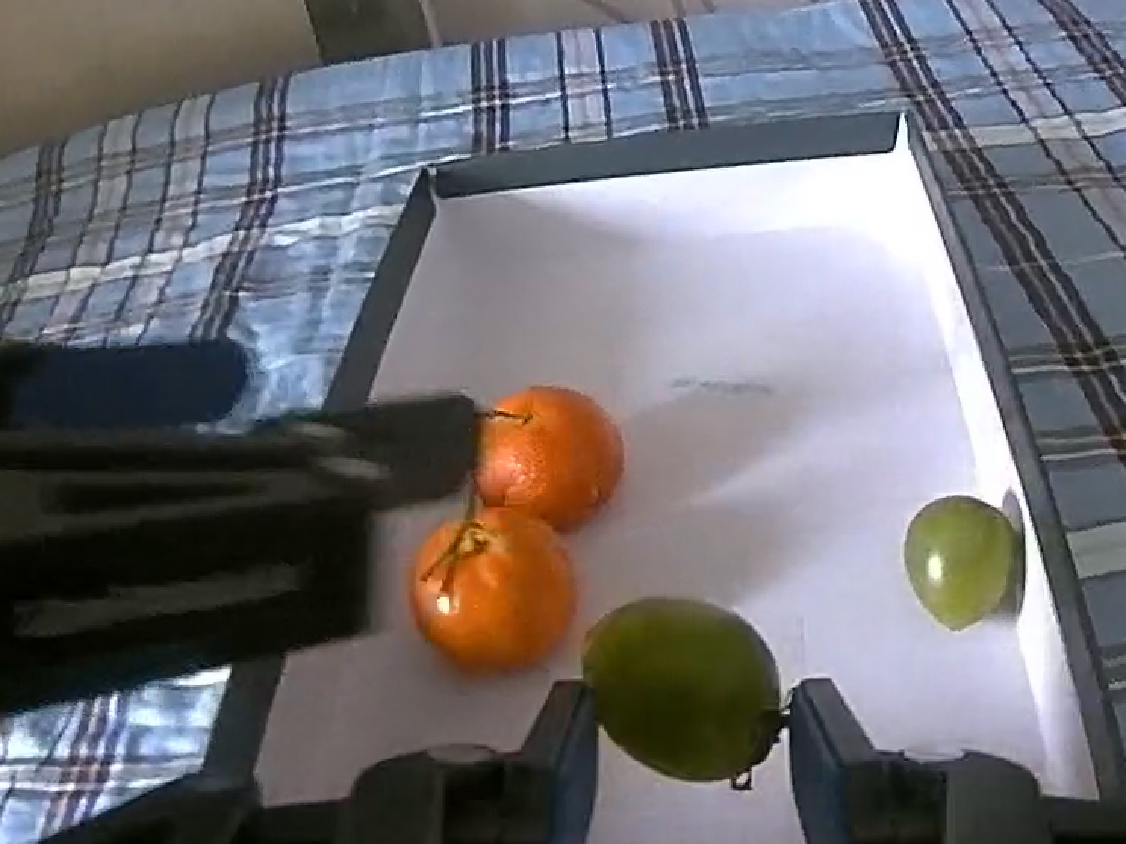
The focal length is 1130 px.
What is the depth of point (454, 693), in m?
0.254
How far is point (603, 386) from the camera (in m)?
0.338
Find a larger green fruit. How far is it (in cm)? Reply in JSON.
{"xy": [684, 687], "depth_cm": 14.3}
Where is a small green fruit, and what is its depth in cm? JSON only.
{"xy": [960, 558], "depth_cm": 24.3}
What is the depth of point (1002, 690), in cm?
23.9
